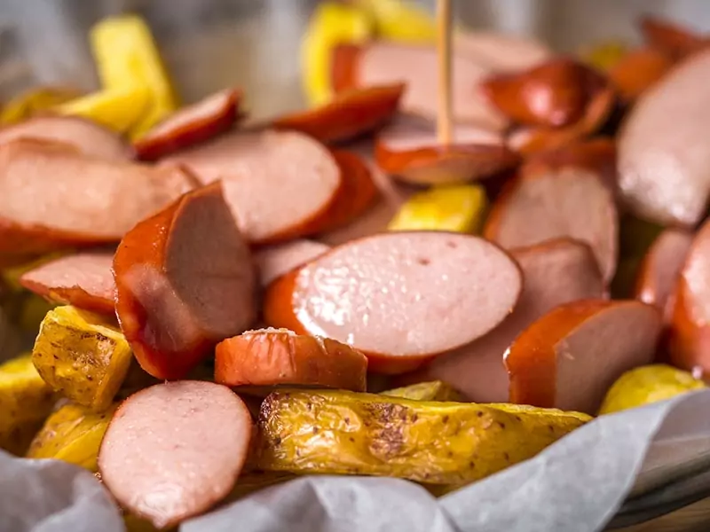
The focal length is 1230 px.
Q1. In terms of distance to the camera, which is greater: the potato wedge at (399,435) or the hot dog slice at (398,295)?
A1. Depth comparison of the potato wedge at (399,435) and the hot dog slice at (398,295): the farther is the hot dog slice.

Q2. Looking at this photo, what's the depth of pixel (641,143)?
A2. By my estimate, pixel (641,143) is 11.3 inches from the camera.

Q3. Give me the range from the camera to pixel (663,147).
A3. The distance between the camera and pixel (663,147) comes out to 11.1 inches.

